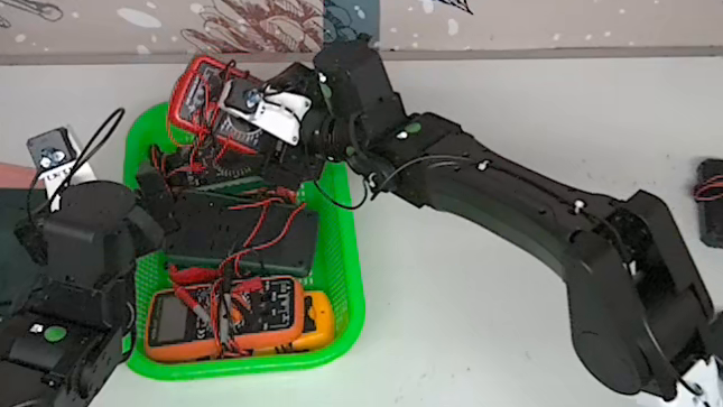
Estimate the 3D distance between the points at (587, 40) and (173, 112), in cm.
69.0
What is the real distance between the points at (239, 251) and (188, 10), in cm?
45.8
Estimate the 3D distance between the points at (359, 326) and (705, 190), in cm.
49.5
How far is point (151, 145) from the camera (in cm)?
103.0
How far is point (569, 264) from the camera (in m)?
0.58
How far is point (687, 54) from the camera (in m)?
1.25
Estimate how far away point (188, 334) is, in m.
0.87
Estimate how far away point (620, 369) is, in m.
0.59
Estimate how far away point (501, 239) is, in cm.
68.3
